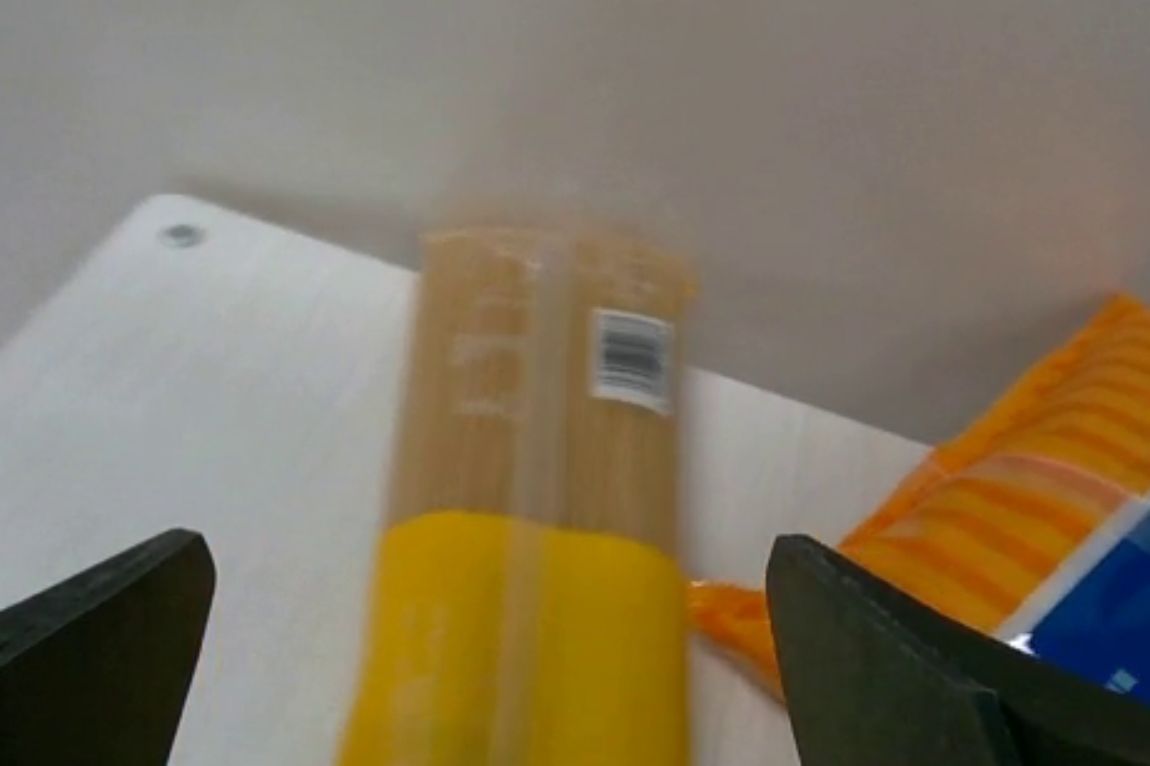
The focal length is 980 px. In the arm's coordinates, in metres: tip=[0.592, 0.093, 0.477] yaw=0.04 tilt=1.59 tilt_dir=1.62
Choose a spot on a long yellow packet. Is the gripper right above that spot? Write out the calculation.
Long yellow packet: at (527, 687)
Spot straight below the gripper: (438, 745)
Error right in the picture ≈ 0.018 m
Error up in the picture ≈ 0.013 m
Picture right, in the arm's axes = (cos(yaw), sin(yaw)) = (cos(0.04), sin(0.04)) = (0.999, 0.040)
Picture up, in the arm's axes = (-sin(yaw), cos(yaw)) = (-0.040, 0.999)
Move = error right × picture right + error up × picture up = 0.018 × (0.999, 0.040) + 0.013 × (-0.040, 0.999) = (0.017, 0.014) m
Goal = tip + move = (0.592, 0.093) + (0.017, 0.014) = (0.609, 0.107) m
Distance to move = √(0.017² + 0.014²) = 0.022 m
Lined up (within 0.02 m)? 0.022 ≥ 0.02, so no
